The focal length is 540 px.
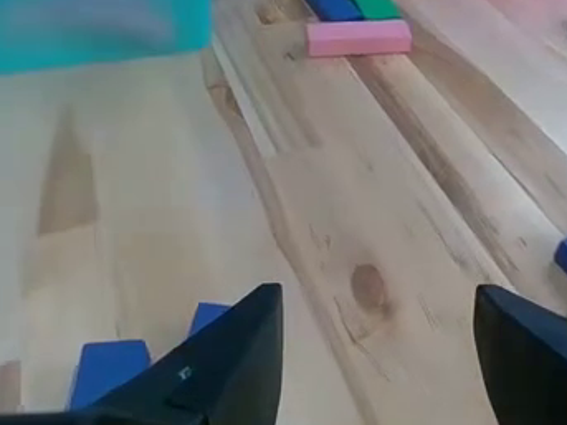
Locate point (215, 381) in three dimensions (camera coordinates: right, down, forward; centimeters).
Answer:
(-0.8, 2.1, 6.8)

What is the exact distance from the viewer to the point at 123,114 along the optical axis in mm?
356

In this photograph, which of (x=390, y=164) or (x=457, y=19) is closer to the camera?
(x=390, y=164)

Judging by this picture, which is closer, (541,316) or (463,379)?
(541,316)

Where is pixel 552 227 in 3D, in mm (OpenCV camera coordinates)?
(143, 8, 272)

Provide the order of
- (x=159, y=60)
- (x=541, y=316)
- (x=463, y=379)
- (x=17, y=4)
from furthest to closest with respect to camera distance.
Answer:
(x=159, y=60) → (x=17, y=4) → (x=463, y=379) → (x=541, y=316)

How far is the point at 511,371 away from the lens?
0.086 meters

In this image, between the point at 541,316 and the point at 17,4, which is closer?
the point at 541,316

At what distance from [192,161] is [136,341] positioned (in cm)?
12.7

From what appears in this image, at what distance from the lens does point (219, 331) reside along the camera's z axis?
0.274 ft

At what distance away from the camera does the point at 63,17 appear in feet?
1.229

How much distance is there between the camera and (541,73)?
0.370 metres

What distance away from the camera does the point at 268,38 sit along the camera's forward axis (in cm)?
41.5

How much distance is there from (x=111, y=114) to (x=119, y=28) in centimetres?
7.1

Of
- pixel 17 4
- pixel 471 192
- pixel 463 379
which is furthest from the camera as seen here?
pixel 17 4

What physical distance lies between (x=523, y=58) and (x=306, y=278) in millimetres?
256

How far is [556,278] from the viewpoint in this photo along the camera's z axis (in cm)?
25.0

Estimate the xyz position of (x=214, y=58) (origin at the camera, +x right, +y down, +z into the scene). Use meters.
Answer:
(-0.049, -0.112, 0.399)

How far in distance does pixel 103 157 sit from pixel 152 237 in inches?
2.93

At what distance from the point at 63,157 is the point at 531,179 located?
273 mm

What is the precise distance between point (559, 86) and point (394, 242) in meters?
0.192

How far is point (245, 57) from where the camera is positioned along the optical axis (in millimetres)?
397

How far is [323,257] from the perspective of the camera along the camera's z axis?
0.268 m
